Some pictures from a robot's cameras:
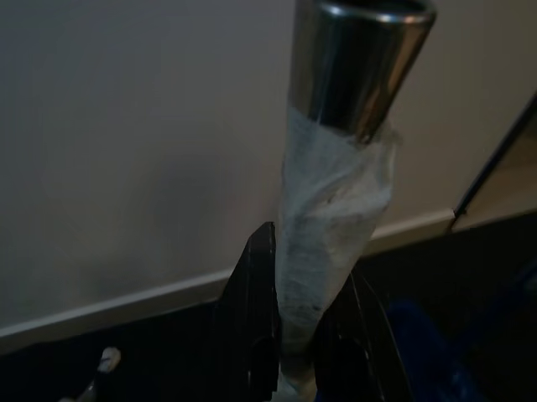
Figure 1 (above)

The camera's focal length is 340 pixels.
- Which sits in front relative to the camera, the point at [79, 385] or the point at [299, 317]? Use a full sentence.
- The nearer to the camera, of the point at [79, 385] and the point at [299, 317], is the point at [299, 317].
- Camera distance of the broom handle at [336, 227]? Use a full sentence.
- The broom handle at [336, 227] sits 2.2 in from the camera.
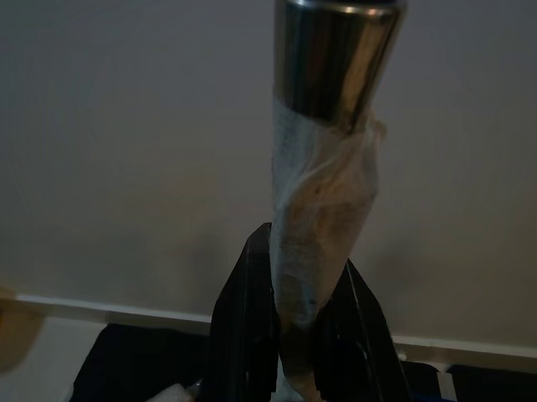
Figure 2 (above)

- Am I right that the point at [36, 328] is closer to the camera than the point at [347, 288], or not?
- no
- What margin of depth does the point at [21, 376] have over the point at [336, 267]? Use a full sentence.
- Along the optical axis, the point at [21, 376] is offset behind the point at [336, 267] by 29.6 in.
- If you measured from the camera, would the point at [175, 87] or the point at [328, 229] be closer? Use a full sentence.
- Depth-wise, of the point at [175, 87] and the point at [328, 229], the nearer is the point at [328, 229].
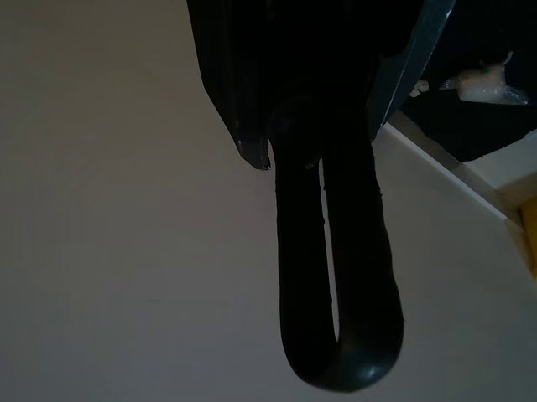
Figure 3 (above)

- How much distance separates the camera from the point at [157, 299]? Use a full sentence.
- Relative to the camera, the point at [157, 299] sits at a depth of 13.5 in.
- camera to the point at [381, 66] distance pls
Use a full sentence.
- Relative to the camera, the point at [381, 66] sits at a depth of 2.6 in.
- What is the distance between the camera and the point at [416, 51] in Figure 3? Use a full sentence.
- The range from the camera to the point at [416, 51] in Figure 3 is 2.5 in.
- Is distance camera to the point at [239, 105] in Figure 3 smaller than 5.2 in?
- yes
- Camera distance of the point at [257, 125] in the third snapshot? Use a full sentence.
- The z-distance from the camera to the point at [257, 125] in the third snapshot is 2.9 in.
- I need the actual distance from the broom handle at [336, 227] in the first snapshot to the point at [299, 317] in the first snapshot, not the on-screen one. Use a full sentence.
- A string stretched from the broom handle at [336, 227] in the first snapshot to the point at [299, 317] in the first snapshot would measure 0.8 in.
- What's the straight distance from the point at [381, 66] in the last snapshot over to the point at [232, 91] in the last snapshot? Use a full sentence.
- The vector from the point at [381, 66] in the last snapshot to the point at [232, 91] in the last snapshot has a length of 1.2 in.
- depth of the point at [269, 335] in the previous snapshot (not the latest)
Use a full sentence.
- The point at [269, 335] in the previous snapshot (not the latest) is at a depth of 2.4 in.
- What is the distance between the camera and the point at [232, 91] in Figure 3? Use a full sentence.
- The depth of the point at [232, 91] in Figure 3 is 2.7 in.
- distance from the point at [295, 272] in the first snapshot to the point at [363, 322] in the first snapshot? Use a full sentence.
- The vector from the point at [295, 272] in the first snapshot to the point at [363, 322] in the first snapshot has a length of 0.7 in.
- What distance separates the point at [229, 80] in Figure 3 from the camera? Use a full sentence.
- The point at [229, 80] in Figure 3 sits 2.6 in from the camera.
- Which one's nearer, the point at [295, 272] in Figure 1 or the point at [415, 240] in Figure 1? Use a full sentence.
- Between the point at [295, 272] in Figure 1 and the point at [415, 240] in Figure 1, the one more in the foreground is the point at [295, 272] in Figure 1.
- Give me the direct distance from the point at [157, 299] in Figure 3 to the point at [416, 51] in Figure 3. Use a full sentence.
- The distance separating the point at [157, 299] in Figure 3 and the point at [416, 51] in Figure 3 is roughly 13.4 in.
